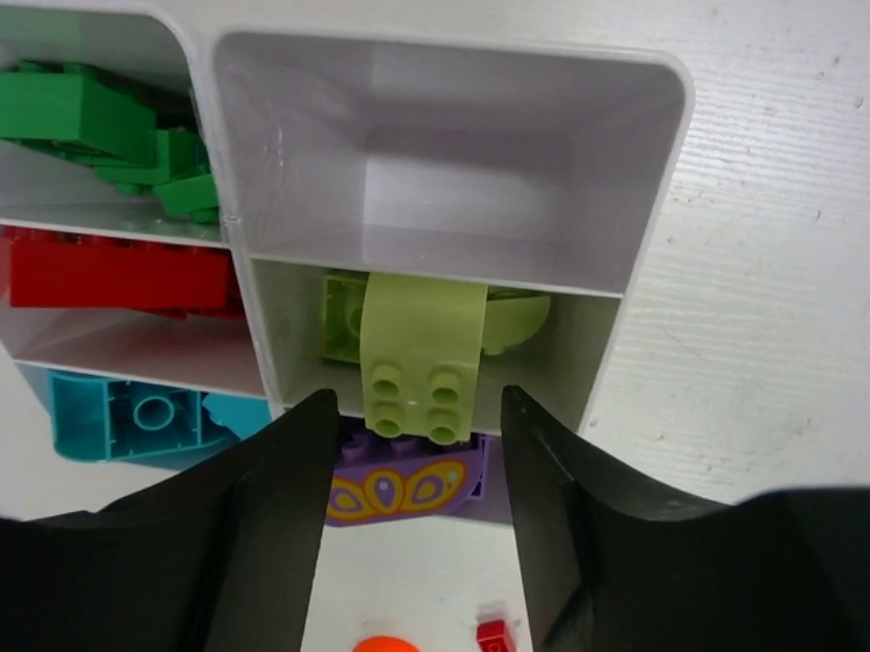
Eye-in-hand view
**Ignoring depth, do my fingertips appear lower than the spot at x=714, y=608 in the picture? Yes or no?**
No

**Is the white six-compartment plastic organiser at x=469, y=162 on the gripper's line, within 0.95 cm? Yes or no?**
No

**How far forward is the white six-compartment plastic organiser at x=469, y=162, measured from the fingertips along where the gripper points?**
12.0 cm

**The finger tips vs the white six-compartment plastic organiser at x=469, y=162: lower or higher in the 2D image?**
Lower

